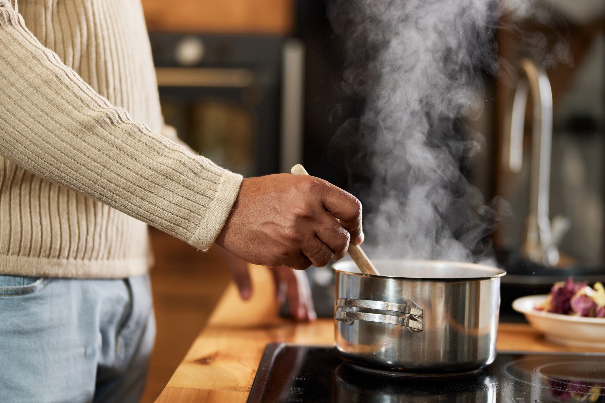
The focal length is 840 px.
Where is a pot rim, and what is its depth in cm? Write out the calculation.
Pixel: (432, 262)
Opposite edges: (332, 267), (505, 272)
Size in the image = √((505 - 332)² + (272 - 267)²) = 173 px
Physical size ≈ 20.8 cm
Depth = focal length × physical size / size in the image = 840 × 20.8 / 173 = 101.0 cm
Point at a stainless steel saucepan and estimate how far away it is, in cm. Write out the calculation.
Pixel: (417, 315)
Opposite edges: (335, 314), (497, 316)
Size in the image = √((497 - 335)² + (316 - 314)²) = 162 px
Physical size ≈ 18.1 cm
Depth = focal length × physical size / size in the image = 840 × 18.1 / 162 = 93.9 cm
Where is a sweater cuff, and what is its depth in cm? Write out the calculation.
Pixel: (217, 210)
Opposite edges: (199, 248), (235, 173)
Size in the image = √((235 - 199)² + (248 - 173)²) = 83 px
Physical size ≈ 8.8 cm
Depth = focal length × physical size / size in the image = 840 × 8.8 / 83 = 89.1 cm
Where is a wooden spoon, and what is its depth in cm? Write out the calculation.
Pixel: (352, 247)
Opposite edges: (295, 165), (375, 275)
Size in the image = √((375 - 295)² + (275 - 165)²) = 136 px
Physical size ≈ 15.9 cm
Depth = focal length × physical size / size in the image = 840 × 15.9 / 136 = 98.2 cm
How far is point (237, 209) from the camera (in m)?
0.89
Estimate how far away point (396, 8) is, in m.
1.27
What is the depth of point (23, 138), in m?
0.89
